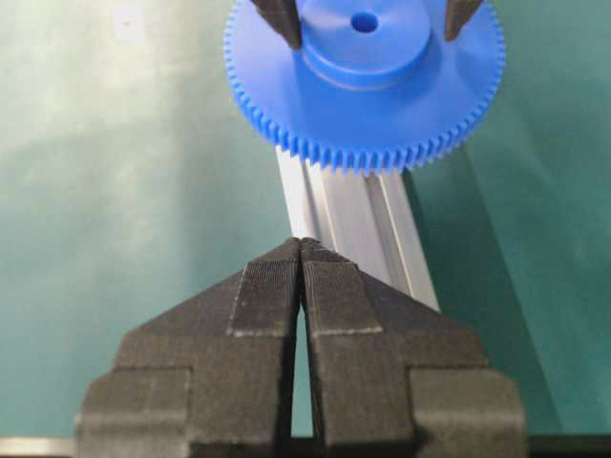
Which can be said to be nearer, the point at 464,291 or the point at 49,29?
the point at 464,291

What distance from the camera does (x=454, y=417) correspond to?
77 mm

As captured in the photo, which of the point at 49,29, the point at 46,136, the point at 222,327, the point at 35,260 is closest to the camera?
the point at 222,327

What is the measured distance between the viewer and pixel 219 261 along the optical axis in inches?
12.77

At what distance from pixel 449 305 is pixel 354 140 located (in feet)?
0.457

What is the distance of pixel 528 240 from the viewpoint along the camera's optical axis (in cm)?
31.4

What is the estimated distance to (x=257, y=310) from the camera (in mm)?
105

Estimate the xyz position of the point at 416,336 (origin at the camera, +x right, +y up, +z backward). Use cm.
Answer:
(1.7, -1.5, -9.4)

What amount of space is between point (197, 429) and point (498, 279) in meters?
0.256

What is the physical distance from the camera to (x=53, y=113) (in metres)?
0.375

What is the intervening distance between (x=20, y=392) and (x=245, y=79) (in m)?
0.203

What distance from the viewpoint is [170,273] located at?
0.324 meters

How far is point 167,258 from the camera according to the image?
0.328 m

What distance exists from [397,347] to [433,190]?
0.250m

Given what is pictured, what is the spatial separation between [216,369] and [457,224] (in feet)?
0.839

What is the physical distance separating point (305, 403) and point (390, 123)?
0.148m

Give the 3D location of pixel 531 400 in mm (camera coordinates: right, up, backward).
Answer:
(104, -74, -282)

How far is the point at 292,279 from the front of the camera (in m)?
0.126

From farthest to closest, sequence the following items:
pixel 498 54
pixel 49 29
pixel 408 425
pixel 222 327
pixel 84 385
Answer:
pixel 49 29 → pixel 84 385 → pixel 498 54 → pixel 222 327 → pixel 408 425

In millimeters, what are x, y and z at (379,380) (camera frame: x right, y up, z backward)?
(10, -19, -81)

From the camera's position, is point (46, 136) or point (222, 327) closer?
point (222, 327)

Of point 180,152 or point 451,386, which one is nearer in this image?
point 451,386

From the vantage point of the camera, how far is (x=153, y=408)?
7.7cm
